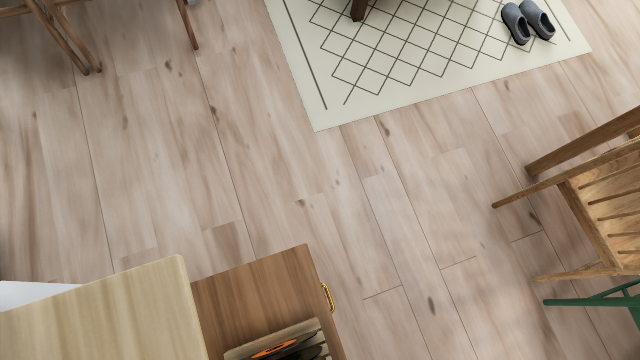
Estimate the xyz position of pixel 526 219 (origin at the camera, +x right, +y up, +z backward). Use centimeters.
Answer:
(99.5, -19.0, -178.1)

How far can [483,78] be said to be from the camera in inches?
78.43

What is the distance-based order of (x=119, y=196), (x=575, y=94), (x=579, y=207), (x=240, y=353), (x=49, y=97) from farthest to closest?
(x=575, y=94) → (x=49, y=97) → (x=119, y=196) → (x=579, y=207) → (x=240, y=353)

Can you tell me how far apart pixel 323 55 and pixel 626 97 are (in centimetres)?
169.5

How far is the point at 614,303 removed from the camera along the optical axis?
1.34 metres

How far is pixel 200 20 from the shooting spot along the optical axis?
1.94 m

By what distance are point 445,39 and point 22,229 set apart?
2.24 meters

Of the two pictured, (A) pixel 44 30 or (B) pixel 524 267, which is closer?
(B) pixel 524 267

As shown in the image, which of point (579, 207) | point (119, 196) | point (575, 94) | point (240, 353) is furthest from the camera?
point (575, 94)

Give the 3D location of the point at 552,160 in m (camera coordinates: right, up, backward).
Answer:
(1.055, 0.088, -1.677)

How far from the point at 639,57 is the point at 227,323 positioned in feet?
8.70

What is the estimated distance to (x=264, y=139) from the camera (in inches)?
70.04

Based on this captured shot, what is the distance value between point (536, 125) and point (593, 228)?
787 millimetres

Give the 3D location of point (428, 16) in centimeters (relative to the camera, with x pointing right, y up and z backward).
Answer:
(61.1, 92.1, -208.2)

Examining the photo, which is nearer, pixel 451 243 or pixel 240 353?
pixel 240 353

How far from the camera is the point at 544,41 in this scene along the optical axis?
82.86 inches

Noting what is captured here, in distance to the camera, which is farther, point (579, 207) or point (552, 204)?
point (552, 204)

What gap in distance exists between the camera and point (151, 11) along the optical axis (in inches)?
76.07

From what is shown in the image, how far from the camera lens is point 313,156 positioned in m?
1.78

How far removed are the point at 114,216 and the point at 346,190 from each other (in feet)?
3.39

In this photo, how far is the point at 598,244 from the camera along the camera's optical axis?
52.74 inches

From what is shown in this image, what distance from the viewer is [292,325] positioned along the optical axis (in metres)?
0.81

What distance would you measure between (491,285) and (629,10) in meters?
1.95
